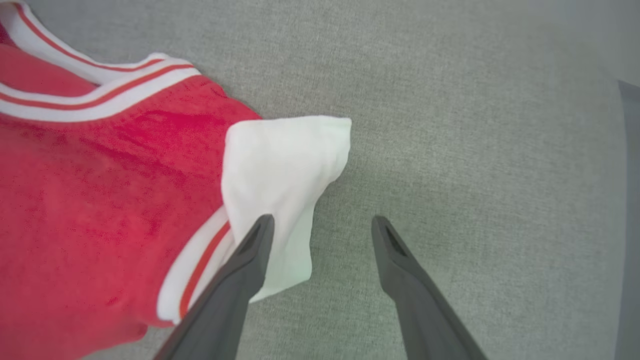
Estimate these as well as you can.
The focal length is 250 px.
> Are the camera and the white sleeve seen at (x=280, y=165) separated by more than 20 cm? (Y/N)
N.
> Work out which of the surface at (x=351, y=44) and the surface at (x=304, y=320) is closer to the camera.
The surface at (x=304, y=320).
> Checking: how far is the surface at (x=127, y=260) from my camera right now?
Approximately 11.9 cm.
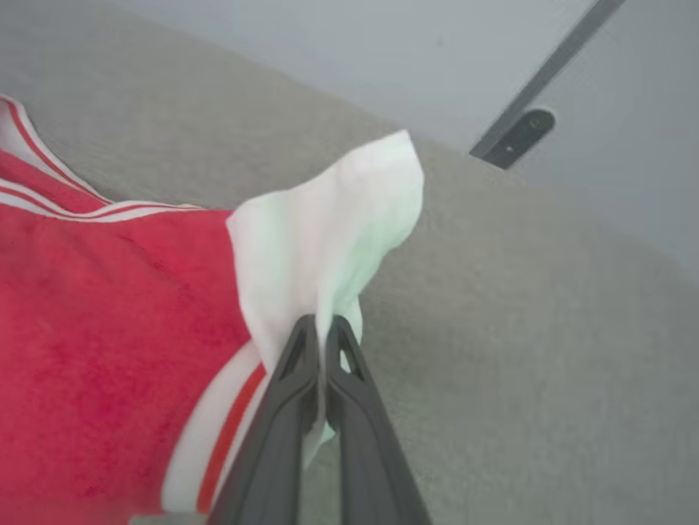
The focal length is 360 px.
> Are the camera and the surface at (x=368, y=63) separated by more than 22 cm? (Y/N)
Y.
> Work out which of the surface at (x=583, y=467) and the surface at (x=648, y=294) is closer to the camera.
The surface at (x=583, y=467).
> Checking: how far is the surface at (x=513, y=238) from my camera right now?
Approximately 27.8 cm.
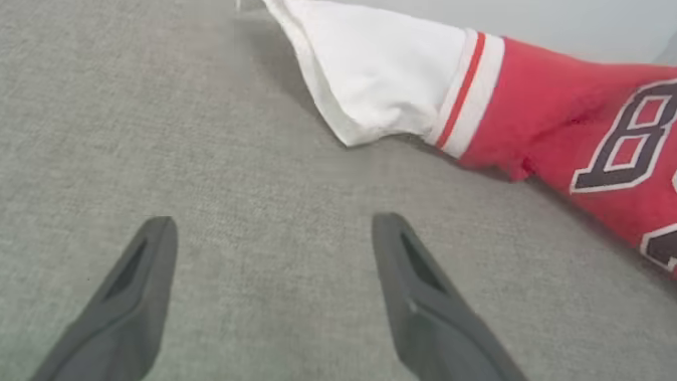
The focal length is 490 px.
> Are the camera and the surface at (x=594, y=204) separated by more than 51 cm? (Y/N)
N.
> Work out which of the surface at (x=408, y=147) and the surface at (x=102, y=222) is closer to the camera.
The surface at (x=102, y=222).
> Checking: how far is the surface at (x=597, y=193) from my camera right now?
Approximately 23.7 cm.
